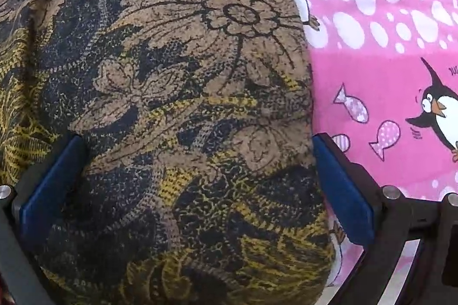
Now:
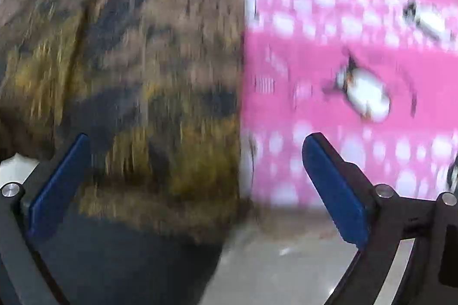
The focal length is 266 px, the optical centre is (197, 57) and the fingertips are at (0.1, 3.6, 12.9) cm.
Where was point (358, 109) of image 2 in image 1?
[448, 143]
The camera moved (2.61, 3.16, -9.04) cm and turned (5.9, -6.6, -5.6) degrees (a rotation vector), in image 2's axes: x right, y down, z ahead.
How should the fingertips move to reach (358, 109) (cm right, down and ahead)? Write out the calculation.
In image 1: (448, 143)
Lens distortion: too large to triangulate
Depth ≈ 15.3 cm
Right of the camera ≈ 10.9 cm
Down from the camera ≈ 3.5 cm
Offset = (right, down, depth) − fingertips = (10.9, 3.5, 15.3) − (0.1, 3.6, 12.9) = (10.8, -0.1, 2.4) cm
Between the fingers? no
